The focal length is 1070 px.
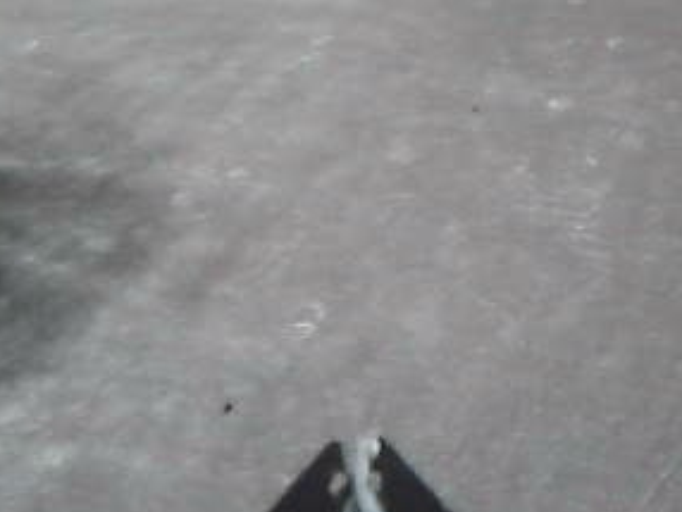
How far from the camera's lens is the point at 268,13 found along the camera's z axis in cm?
67.3

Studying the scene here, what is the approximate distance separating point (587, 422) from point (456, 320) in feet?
0.222

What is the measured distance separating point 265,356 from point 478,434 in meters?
0.083

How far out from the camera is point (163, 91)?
0.581m

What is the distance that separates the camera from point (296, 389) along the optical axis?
35.0cm

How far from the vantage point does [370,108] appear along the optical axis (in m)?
0.537

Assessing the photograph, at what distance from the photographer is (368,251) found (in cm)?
41.9

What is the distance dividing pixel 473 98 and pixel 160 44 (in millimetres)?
211

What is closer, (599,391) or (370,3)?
(599,391)

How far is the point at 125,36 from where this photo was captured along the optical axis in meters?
0.658

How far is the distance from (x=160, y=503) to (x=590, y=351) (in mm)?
146

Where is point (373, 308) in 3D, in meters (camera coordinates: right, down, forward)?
(0.012, 0.019, 0.385)

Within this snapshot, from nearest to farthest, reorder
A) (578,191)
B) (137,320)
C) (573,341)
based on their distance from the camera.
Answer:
1. (573,341)
2. (137,320)
3. (578,191)

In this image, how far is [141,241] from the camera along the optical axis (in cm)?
44.4

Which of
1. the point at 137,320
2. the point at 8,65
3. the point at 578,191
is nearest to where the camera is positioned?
the point at 137,320

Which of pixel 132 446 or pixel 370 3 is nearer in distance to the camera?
pixel 132 446

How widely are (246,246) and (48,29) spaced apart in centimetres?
32.3

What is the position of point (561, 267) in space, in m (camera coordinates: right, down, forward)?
(0.082, 0.004, 0.396)

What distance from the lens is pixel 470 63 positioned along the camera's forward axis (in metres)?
0.574

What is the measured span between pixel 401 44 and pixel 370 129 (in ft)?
0.367

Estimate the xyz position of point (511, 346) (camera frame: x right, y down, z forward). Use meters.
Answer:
(0.057, 0.030, 0.358)

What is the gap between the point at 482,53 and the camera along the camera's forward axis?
0.582m
